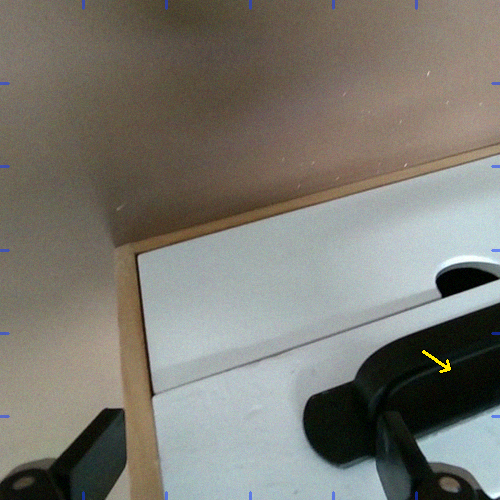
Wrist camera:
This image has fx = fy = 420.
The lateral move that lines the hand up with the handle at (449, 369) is 75 mm to the right.
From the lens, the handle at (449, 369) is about 159 mm away.
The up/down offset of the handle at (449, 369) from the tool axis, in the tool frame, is 21 mm up.
